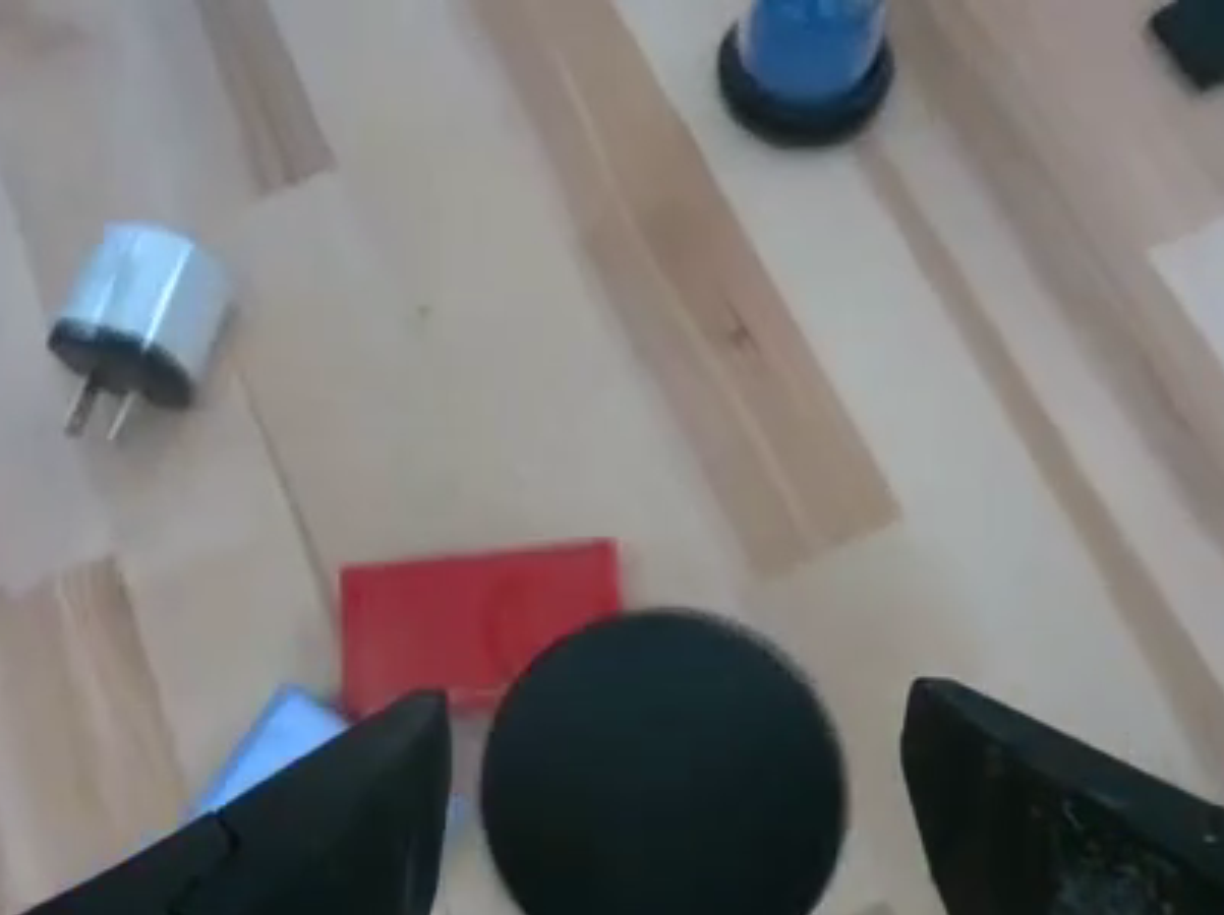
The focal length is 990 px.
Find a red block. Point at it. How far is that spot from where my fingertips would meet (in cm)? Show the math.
Where the fingertips would meet: at (690, 731), depth ≈ 11.0 cm
Red block: at (480, 623), depth ≈ 21.4 cm
Forward = object depth − fingertip depth = 21.4 − 11.0 = 10.4 cm
Right of the fingertips ≈ -3.6 cm
Down from the fingertips ≈ -0.5 cm
Straight-line distance = √(forward² + right² + down²) = √(10.4² + (-3.6)² + (-0.5)²) = 11.0 cm
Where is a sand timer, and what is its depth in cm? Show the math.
Pixel: (663, 797)
Edges: (480, 794), (847, 794)
Span in the image = 847 − 480 = 367 px
Real span ≈ 4.5 cm
Distance = focal length × real span / span in the image = 990 × 4.5 / 367 = 12.1 cm
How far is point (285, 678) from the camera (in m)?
0.23
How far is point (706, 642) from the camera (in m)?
0.13
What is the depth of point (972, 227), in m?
0.25
